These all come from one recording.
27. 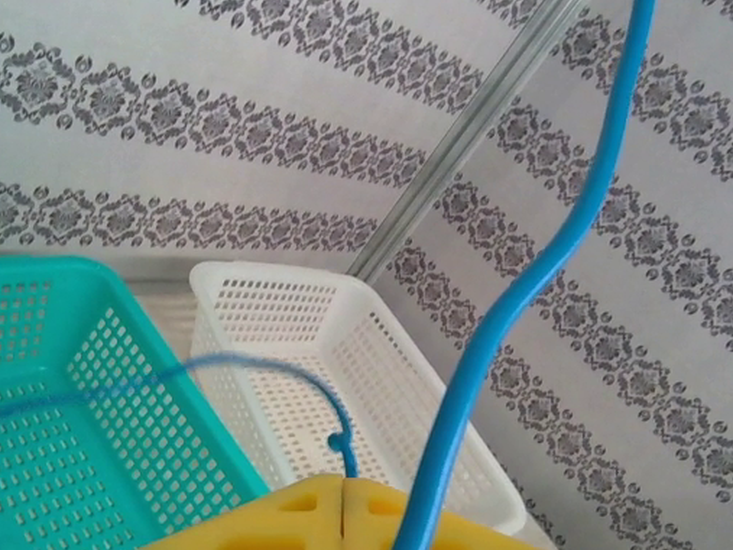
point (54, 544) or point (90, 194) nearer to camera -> Point (54, 544)
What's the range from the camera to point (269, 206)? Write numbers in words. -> Seventy-four centimetres
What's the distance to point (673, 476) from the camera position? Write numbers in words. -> Seventy-one centimetres
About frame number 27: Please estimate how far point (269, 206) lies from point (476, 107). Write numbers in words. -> Thirty-four centimetres
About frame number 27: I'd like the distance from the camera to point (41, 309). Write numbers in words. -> Forty-six centimetres
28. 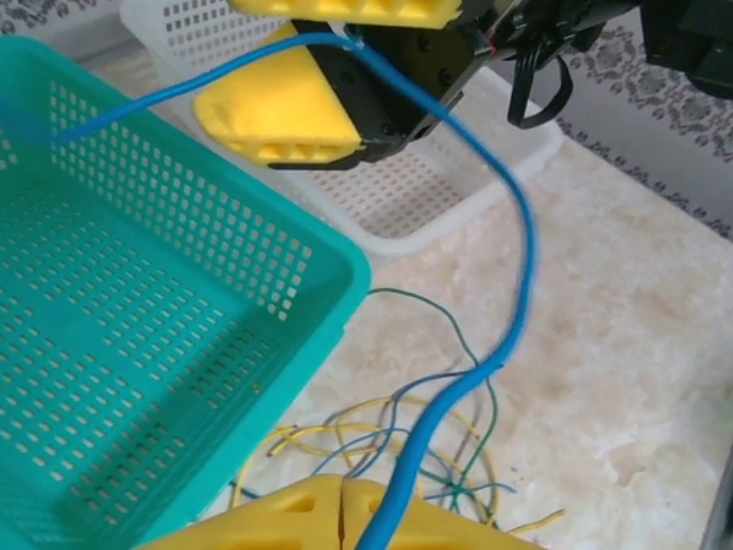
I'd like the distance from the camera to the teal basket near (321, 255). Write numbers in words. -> Thirty-nine centimetres
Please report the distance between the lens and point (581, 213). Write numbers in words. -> Sixty-four centimetres
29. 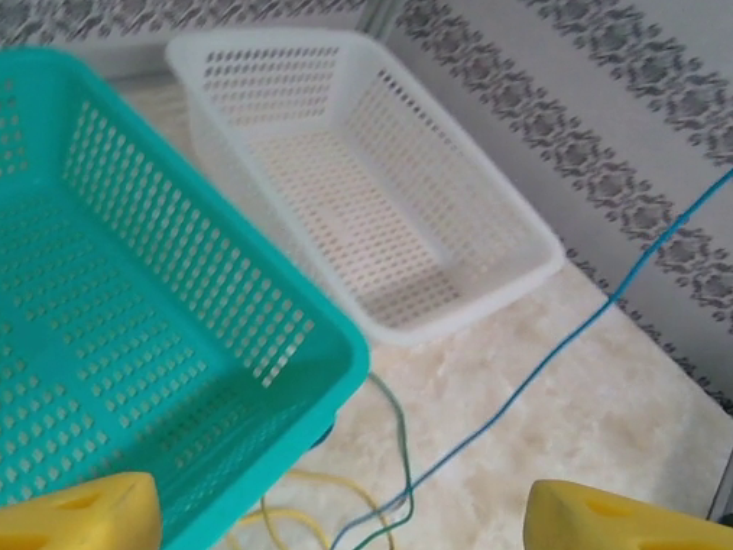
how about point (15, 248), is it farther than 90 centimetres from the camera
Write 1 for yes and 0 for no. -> 0
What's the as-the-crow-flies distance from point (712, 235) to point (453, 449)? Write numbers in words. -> Forty-four centimetres
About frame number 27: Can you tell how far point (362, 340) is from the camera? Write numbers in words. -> Seventy-one centimetres
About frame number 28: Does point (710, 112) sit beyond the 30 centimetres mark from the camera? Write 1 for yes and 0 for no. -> 1
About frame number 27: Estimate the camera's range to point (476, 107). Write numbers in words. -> Eighty-five centimetres
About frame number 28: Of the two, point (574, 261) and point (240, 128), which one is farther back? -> Point (574, 261)
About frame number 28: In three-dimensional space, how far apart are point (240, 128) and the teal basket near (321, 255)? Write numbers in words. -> Nineteen centimetres
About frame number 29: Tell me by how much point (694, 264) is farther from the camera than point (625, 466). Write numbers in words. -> Sixteen centimetres
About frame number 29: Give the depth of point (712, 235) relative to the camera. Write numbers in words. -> Seventy centimetres
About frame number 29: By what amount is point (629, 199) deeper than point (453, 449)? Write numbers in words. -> Twenty-six centimetres
